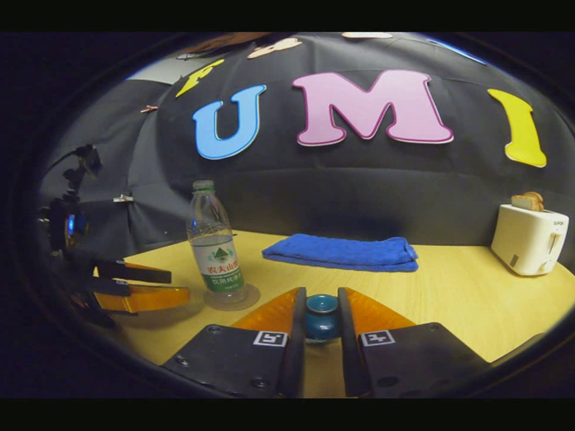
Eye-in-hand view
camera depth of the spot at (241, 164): 55.1 centimetres
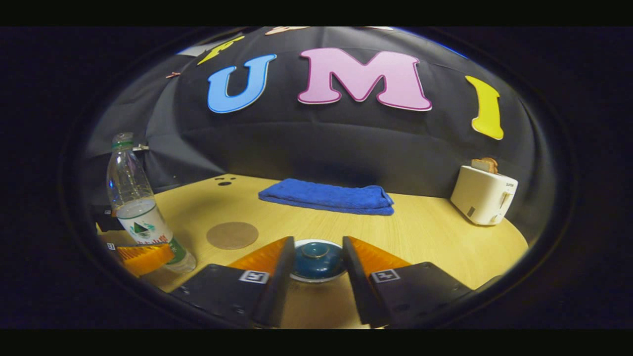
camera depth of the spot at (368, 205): 34.1 centimetres
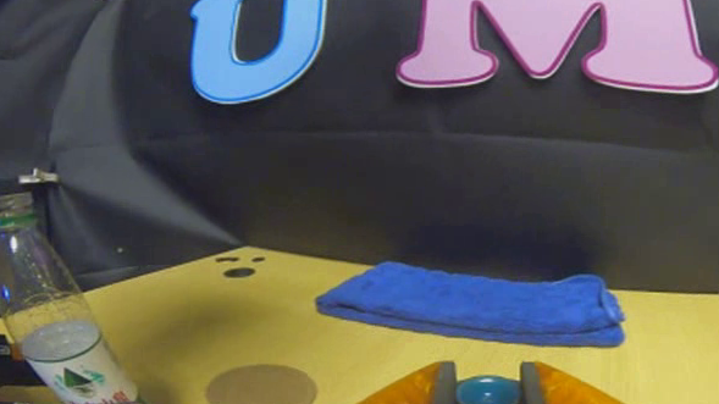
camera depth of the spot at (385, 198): 52.6 centimetres
